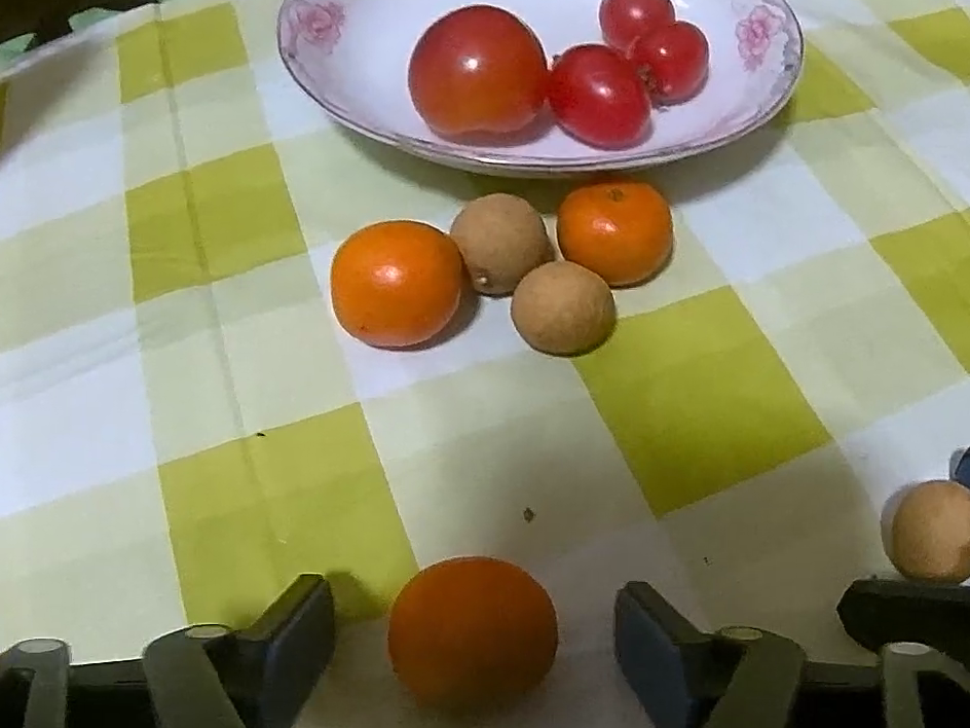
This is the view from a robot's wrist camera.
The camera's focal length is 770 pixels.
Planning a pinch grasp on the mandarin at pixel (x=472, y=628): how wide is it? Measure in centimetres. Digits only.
3.2
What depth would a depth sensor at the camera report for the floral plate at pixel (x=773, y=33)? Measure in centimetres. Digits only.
22.7
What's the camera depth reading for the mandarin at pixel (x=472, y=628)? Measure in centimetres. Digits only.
13.3
